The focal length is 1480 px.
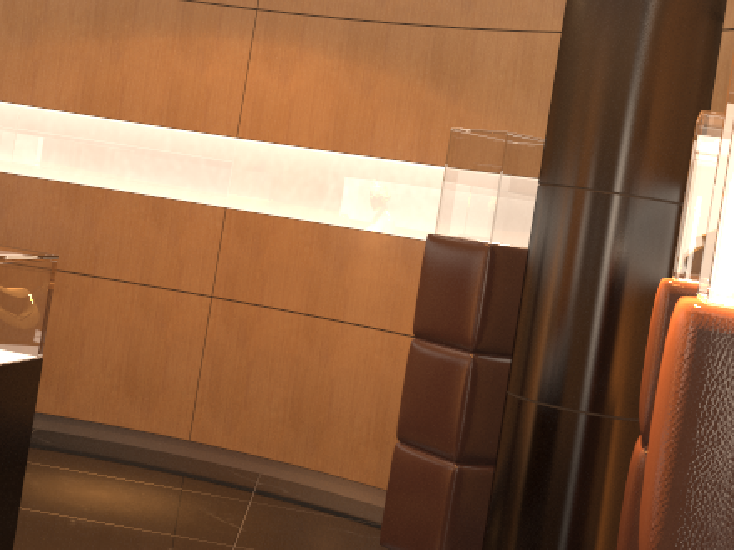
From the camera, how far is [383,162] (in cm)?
812

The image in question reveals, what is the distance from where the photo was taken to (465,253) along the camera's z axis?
6712 millimetres

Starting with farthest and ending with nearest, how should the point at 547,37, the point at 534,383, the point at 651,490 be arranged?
1. the point at 547,37
2. the point at 534,383
3. the point at 651,490

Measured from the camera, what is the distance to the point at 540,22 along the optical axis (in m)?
7.62

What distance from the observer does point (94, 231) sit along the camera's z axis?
27.9 feet

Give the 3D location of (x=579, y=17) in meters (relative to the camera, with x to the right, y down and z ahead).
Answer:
(0.83, -1.01, 5.84)

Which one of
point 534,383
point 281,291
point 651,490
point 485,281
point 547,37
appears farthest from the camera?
point 281,291

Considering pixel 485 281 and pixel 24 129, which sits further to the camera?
pixel 24 129

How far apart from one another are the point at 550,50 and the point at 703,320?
5.36m

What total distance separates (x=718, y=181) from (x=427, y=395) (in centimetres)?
430

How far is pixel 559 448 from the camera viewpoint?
578 cm

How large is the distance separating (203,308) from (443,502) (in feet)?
7.66

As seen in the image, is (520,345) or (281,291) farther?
(281,291)

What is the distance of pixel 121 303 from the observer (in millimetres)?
8522

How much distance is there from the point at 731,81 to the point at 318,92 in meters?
5.73

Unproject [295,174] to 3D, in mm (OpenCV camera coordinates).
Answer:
(-405, -564, 8330)

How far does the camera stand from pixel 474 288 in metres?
6.64

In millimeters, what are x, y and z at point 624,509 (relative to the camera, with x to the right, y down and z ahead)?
(749, 682, 4517)

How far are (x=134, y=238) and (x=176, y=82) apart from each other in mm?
932

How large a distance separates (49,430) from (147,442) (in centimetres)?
59

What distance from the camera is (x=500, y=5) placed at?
7783mm

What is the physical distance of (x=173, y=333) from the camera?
8.50m
